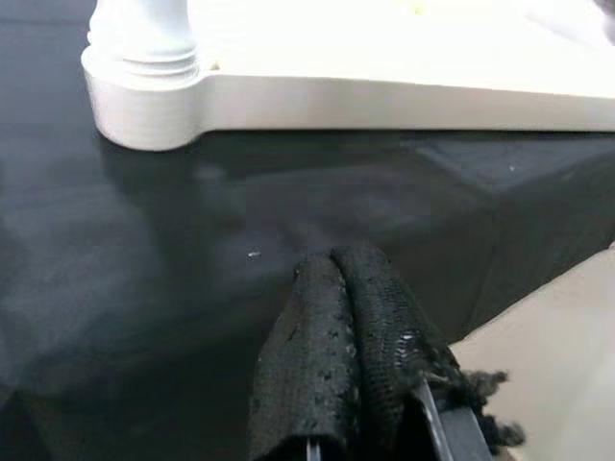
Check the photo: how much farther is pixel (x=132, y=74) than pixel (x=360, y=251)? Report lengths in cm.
8.3
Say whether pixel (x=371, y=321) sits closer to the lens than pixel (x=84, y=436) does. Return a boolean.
True
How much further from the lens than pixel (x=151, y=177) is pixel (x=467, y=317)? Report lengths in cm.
8.9
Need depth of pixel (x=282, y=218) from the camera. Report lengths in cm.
18.8
